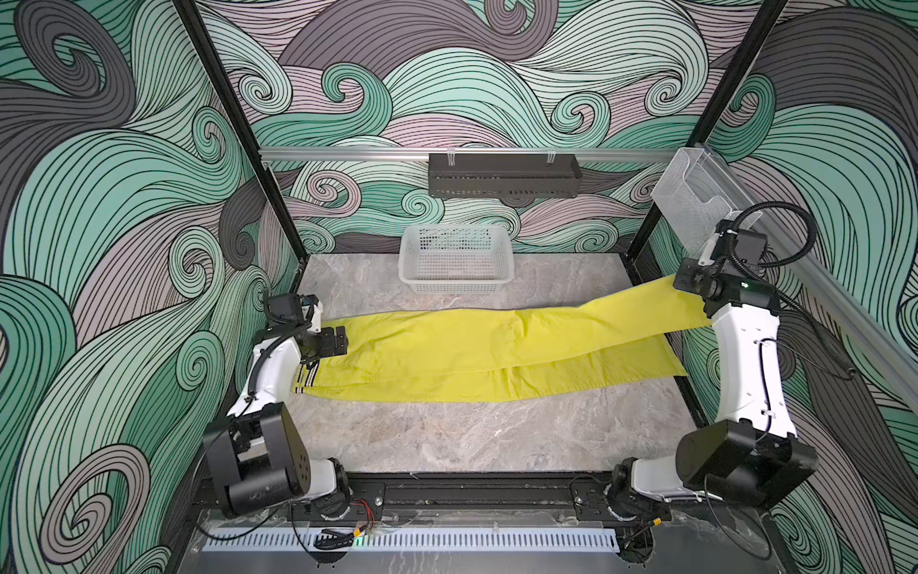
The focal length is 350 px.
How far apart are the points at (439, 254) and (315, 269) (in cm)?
43.0
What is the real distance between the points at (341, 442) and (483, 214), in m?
0.78
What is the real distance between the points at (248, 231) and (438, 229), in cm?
56.7
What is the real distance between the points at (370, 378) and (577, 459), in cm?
54.5
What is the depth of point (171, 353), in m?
0.70
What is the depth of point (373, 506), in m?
0.74
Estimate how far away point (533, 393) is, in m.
0.90
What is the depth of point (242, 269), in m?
0.94
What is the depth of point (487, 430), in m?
0.85
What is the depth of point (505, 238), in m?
1.17
